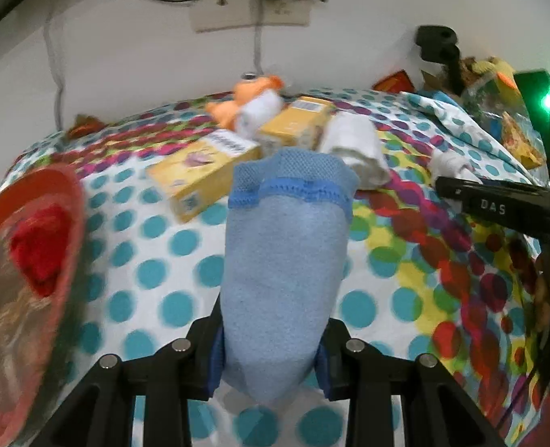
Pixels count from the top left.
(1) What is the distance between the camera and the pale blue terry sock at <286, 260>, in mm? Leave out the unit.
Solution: 84
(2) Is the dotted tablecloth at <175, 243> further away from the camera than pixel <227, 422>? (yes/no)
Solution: Yes.
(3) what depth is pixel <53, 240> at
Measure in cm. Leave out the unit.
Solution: 13.5
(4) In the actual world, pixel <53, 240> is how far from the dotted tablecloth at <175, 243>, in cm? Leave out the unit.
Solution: 10.4
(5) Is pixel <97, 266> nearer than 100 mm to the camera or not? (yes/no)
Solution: No.
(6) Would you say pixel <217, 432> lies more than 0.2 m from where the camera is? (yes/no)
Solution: No.
